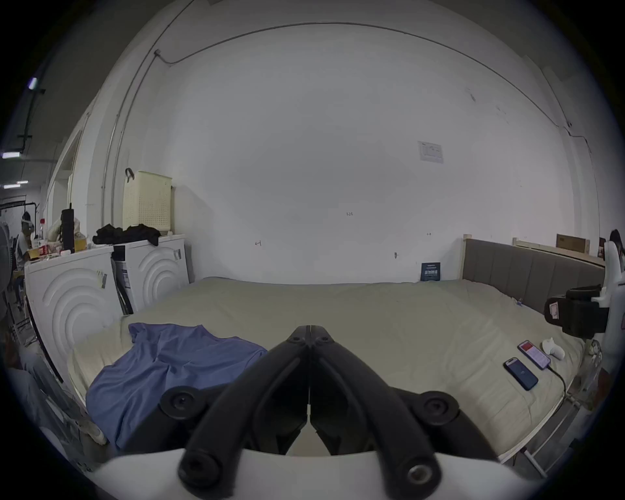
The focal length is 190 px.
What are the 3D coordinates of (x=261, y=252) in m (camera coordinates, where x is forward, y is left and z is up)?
(1.283, 0.366, -0.009)

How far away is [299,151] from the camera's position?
3.853 ft

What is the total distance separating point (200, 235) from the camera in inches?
51.52

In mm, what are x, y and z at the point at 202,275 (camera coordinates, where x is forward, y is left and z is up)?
(1348, 917, -205)

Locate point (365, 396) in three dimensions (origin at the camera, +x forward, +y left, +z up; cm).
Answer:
(5.1, -1.9, -5.2)

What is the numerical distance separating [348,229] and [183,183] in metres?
1.409

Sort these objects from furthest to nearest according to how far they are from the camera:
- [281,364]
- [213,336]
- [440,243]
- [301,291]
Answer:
1. [440,243]
2. [301,291]
3. [213,336]
4. [281,364]

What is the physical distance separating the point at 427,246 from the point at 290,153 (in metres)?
1.198

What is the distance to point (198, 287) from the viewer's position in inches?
39.99

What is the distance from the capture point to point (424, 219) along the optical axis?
117.3 centimetres

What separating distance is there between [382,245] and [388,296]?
15.89 inches

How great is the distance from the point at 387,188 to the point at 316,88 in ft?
3.236

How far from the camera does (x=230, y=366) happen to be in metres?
0.416

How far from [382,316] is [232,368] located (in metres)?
0.606

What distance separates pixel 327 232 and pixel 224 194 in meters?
0.821

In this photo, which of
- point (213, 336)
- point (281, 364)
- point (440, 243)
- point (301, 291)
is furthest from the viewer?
point (440, 243)

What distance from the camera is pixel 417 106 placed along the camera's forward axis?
104.5 cm

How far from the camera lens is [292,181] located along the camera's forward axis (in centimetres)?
120.6

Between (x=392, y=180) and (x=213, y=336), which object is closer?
(x=213, y=336)

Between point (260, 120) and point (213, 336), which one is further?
point (260, 120)

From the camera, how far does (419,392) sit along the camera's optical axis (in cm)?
31.3

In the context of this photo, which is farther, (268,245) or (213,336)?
(268,245)

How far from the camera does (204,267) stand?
52.66 inches
